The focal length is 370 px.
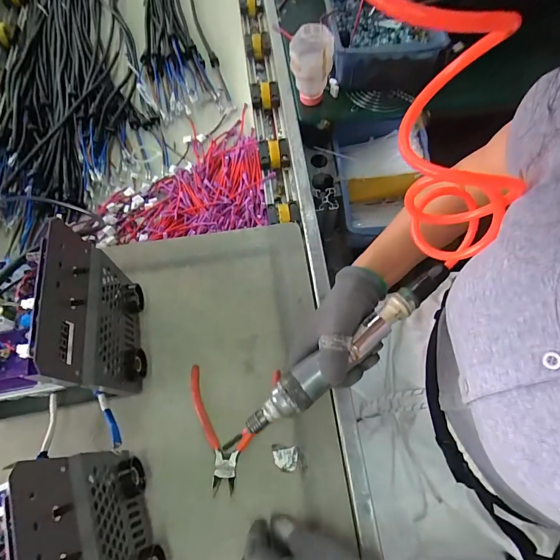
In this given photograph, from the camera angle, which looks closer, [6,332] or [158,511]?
[6,332]

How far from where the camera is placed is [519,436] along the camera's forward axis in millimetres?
244

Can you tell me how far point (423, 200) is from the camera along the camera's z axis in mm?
357

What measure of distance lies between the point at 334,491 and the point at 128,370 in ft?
0.910

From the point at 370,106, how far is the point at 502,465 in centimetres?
58.9

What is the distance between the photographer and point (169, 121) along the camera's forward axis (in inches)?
29.74

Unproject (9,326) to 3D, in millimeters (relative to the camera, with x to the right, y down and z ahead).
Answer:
(-260, 45, 353)

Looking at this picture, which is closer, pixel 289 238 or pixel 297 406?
pixel 297 406

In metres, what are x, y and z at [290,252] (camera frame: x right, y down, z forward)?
(0.016, -0.040, 0.542)

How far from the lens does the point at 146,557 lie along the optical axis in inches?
14.29

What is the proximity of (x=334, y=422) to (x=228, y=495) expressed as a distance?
14.4 cm

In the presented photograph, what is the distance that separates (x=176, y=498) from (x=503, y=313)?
0.387 meters

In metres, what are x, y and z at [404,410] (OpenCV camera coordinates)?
(0.169, 0.178, 0.499)

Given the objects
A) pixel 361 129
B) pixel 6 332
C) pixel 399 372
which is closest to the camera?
pixel 6 332

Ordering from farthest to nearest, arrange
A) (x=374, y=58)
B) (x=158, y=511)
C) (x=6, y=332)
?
(x=374, y=58), (x=158, y=511), (x=6, y=332)

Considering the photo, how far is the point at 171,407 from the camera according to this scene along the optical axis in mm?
459

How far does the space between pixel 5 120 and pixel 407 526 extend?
96.3 centimetres

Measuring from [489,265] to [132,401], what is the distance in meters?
0.423

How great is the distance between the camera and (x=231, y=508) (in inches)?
16.18

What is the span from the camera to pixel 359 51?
581 millimetres

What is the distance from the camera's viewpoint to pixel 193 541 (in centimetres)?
39.9

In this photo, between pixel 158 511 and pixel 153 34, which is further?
pixel 153 34

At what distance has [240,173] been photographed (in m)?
0.668
